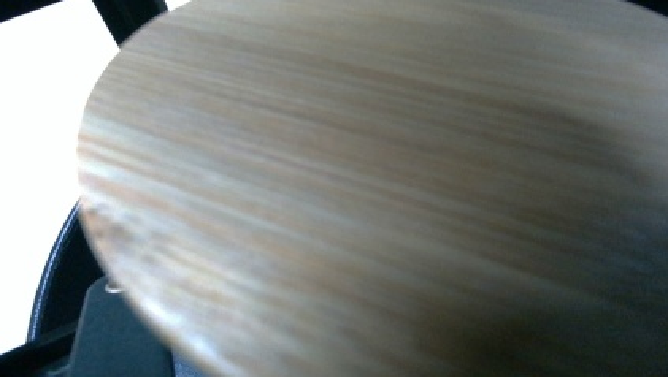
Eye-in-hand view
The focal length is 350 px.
Pixel (16, 271) has a depth from the camera of 160 mm.
Looking through the camera, pixel (65, 167) is about 200 mm away.
Of pixel (21, 110) and pixel (21, 53), the camera is farther from pixel (21, 53).
Of pixel (45, 62) and pixel (61, 121), the more distant from the viewpoint is pixel (45, 62).
Pixel (34, 154) is at a depth of 207 mm.
